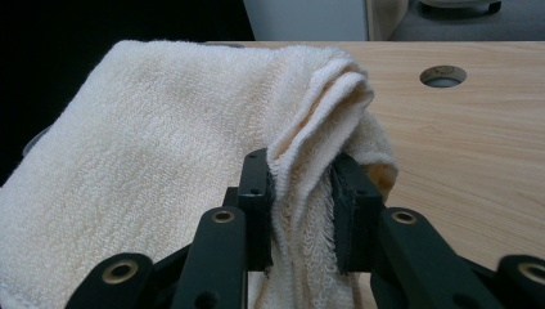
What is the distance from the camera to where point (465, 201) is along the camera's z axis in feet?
0.73

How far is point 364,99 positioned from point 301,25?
156.4cm

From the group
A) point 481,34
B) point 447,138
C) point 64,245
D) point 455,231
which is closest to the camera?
point 64,245

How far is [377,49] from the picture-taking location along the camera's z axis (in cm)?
42.8

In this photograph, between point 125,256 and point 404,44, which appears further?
point 404,44

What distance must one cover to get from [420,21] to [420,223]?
1893 mm

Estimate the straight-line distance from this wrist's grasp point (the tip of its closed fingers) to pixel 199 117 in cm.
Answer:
4.8

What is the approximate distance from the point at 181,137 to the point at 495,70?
36.6 centimetres

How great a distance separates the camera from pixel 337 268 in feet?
0.28

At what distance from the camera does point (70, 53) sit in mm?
1024

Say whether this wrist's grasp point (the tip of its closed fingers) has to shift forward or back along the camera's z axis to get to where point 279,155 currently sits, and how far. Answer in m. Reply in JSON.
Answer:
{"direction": "back", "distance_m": 0.021}

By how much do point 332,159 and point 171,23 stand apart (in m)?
1.36

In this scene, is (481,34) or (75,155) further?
(481,34)

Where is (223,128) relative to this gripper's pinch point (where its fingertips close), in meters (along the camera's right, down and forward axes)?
(-0.029, -0.017, 0.004)

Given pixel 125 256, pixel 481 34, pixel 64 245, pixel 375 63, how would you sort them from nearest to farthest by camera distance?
pixel 125 256
pixel 64 245
pixel 375 63
pixel 481 34

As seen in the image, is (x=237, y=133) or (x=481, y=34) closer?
(x=237, y=133)

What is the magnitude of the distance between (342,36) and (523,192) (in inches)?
55.44

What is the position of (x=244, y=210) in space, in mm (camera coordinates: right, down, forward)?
(-7, 15, 75)

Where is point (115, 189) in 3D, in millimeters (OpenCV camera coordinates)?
(-66, 15, 117)

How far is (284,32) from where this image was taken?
1.57 m

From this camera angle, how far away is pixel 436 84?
332 millimetres

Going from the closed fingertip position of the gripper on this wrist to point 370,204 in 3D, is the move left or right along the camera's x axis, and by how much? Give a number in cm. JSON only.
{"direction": "right", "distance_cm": 1.7}

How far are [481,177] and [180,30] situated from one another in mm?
1331

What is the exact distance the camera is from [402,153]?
0.28m

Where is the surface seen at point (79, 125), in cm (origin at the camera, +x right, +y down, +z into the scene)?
(-9.6, -1.4, 13.8)

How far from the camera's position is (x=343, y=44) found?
0.47m

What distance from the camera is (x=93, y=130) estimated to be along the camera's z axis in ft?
0.43
